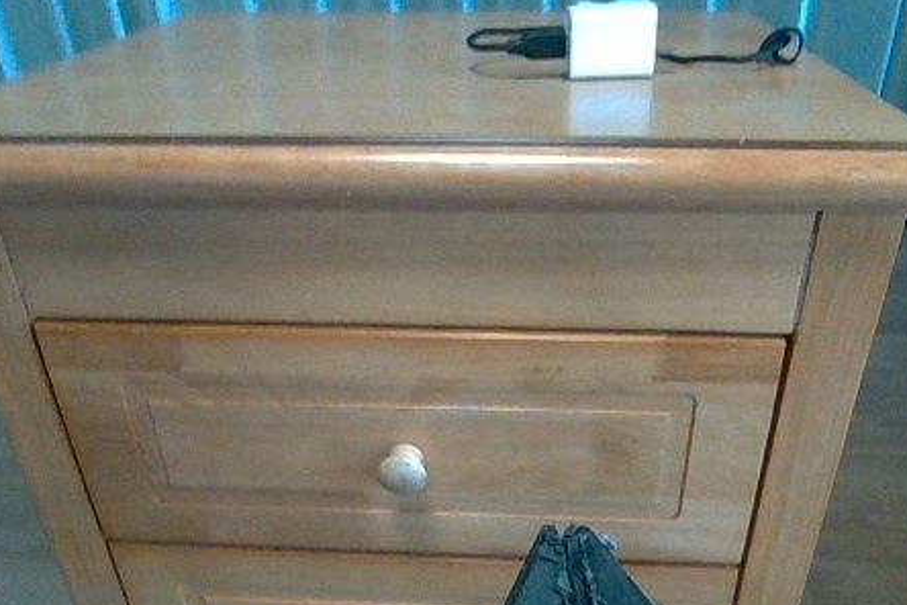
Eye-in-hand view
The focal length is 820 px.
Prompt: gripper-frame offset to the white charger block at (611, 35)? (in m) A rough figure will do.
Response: Expressed in the hand's own frame, the displacement to the white charger block at (611, 35) is 0.06m to the right, 0.00m up and 0.39m forward.

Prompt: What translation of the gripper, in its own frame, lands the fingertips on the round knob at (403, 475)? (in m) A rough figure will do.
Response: Measured from the fingertips in the gripper's own frame, the round knob at (403, 475) lies 0.05m to the left, 0.19m down and 0.25m forward.

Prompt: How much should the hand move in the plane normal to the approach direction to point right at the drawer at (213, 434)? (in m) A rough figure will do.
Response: The sideways and vertical offset from the gripper's axis to the drawer at (213, 434) is 0.15m to the left and 0.18m down.

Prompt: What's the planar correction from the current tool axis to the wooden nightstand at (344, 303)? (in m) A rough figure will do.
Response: To line the gripper up with the wooden nightstand at (344, 303) in its own frame, it should move 0.07m to the left and 0.10m down.

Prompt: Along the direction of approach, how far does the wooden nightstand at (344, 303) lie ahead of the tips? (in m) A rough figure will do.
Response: The forward offset of the wooden nightstand at (344, 303) from the gripper's fingertips along the tool axis is 0.28m.

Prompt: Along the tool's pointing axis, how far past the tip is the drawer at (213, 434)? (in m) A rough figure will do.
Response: Along the tool axis, the drawer at (213, 434) sits beyond the tool tip by 0.28m.

